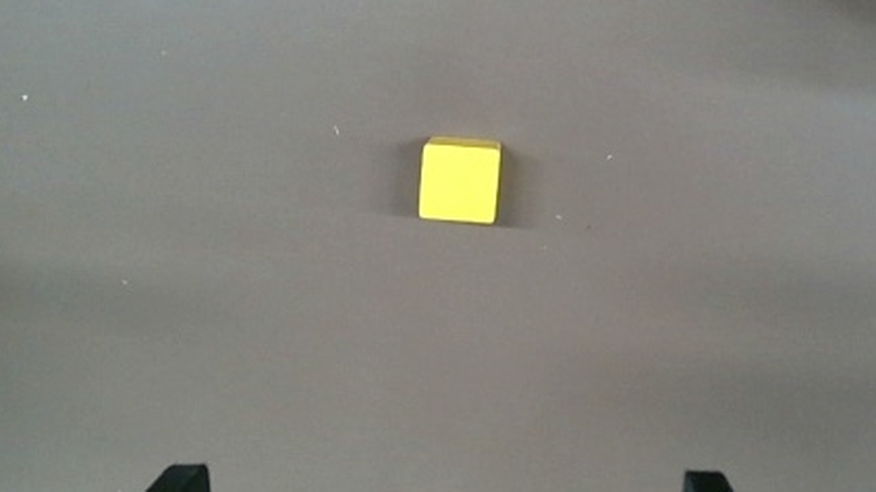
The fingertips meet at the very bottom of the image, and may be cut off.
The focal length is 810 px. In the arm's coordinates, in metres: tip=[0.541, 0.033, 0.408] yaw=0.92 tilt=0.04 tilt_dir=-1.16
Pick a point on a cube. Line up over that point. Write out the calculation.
Cube: pixel (457, 179)
Where the gripper would land: (496, 204)
Gap right in the image ≈ -0.025 m
Gap up in the image ≈ 0.016 m
Image right, in the arm's axes = (cos(yaw), sin(yaw)) = (cos(0.92), sin(0.92)) = (0.606, 0.796)
Image up, in the arm's axes = (-sin(yaw), cos(yaw)) = (-0.796, 0.606)
Move = gap right × image right + gap up × image up = -0.025 × (0.606, 0.796) + 0.016 × (-0.796, 0.606) = (-0.028, -0.010) m
New position = tip + move = (0.541, 0.033) + (-0.028, -0.010) = (0.513, 0.023) m
Distance to move = √((-0.028)² + (-0.010)²) = 0.030 m
Lined up already (within 0.02 m)? 0.030 ≥ 0.02, so no
